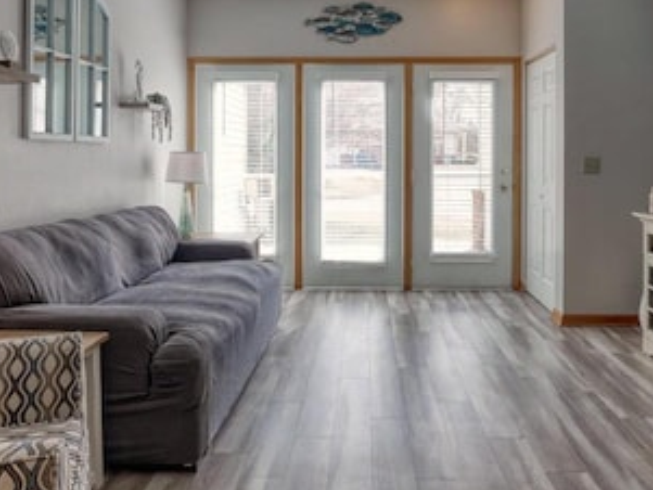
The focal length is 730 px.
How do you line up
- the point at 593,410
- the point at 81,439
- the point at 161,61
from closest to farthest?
the point at 81,439 → the point at 593,410 → the point at 161,61

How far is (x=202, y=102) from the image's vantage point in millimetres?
6425

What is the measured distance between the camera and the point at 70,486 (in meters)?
1.69

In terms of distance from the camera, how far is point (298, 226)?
6450 mm

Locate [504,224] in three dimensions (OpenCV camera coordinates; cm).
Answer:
(155, -19, 632)

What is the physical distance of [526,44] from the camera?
19.8ft

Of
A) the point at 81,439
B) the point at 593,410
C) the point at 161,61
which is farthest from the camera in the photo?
the point at 161,61

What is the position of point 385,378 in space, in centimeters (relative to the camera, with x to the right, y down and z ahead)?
(32, 70, 400)

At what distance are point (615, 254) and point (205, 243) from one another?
2.84 metres

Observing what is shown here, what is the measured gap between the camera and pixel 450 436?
125 inches

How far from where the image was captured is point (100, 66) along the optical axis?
430 centimetres

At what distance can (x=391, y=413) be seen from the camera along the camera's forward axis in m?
3.48

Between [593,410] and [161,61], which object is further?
[161,61]

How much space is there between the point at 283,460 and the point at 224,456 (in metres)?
0.24

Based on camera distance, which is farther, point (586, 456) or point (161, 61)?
point (161, 61)

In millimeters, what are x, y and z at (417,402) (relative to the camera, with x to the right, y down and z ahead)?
(446, 747, 3618)

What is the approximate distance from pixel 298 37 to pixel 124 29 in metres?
1.85

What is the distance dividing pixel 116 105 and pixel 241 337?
1.99 meters

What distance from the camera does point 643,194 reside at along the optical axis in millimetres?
5006

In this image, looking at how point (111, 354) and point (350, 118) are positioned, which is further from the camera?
point (350, 118)

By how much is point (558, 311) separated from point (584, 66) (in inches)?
68.2

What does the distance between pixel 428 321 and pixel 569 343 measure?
1.02 m

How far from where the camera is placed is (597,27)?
487 cm
